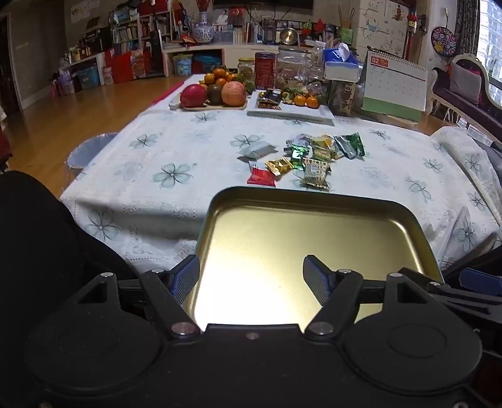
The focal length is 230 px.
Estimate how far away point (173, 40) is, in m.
2.248
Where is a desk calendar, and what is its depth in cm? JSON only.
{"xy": [395, 85], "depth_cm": 59.9}
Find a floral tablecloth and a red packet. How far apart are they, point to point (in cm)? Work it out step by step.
Floral tablecloth: pixel (157, 176), depth ≈ 41.3 cm
Red packet: pixel (262, 178), depth ≈ 39.9 cm
Difference in the image plane ≈ 19.6 cm
Depth difference = 41.3 - 39.9 = 1.4 cm
Straight-line distance = √(difference in the image plane² + depth difference²) = √(19.6² + 1.4²) = 19.6 cm
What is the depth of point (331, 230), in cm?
32.3
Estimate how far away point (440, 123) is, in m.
1.899
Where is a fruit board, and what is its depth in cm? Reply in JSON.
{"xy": [209, 108], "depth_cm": 64.7}
